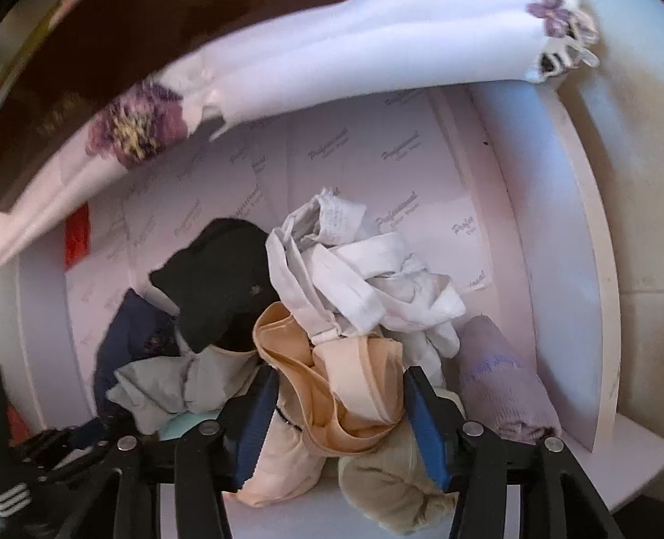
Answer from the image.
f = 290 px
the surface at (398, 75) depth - 4 inches
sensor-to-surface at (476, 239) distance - 7 inches
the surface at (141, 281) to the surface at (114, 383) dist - 4 inches
